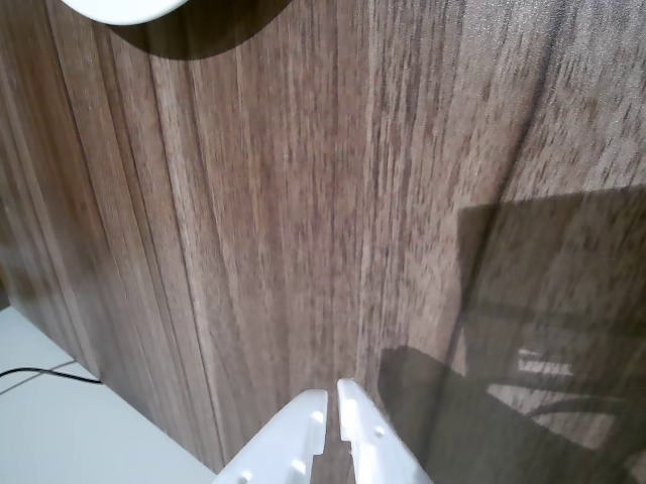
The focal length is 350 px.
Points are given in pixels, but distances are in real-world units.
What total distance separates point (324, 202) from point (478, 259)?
54 mm

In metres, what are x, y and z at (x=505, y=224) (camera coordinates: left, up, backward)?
(-0.057, 0.011, -0.096)

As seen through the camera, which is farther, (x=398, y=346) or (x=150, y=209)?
(x=150, y=209)

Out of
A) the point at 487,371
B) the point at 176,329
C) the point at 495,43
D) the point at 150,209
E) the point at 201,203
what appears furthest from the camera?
the point at 176,329

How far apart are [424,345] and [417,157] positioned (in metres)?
0.065

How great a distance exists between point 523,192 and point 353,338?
0.080 m

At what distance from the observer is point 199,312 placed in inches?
8.32

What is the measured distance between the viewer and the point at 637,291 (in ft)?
0.274

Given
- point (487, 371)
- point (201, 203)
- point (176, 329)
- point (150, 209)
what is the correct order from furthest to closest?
point (176, 329)
point (150, 209)
point (201, 203)
point (487, 371)

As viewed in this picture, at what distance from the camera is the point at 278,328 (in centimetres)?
17.2

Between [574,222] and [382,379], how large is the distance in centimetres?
8.7

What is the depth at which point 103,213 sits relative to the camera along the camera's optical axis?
24.0 centimetres

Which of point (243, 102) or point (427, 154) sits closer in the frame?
point (427, 154)

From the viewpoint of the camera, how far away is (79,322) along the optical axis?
14.20 inches

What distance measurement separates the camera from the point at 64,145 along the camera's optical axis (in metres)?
0.238

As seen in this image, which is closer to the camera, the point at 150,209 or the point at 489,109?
the point at 489,109

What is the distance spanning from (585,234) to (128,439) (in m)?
0.395

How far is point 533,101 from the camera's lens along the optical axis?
8.3 centimetres

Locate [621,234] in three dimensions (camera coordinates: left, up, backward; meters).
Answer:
(-0.077, 0.007, -0.082)

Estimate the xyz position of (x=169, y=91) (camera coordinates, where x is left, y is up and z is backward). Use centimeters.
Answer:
(5.6, 7.7, -15.6)

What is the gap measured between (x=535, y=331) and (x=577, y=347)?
10 mm

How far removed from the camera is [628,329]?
0.088 m

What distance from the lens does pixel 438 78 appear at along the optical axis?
0.093 metres
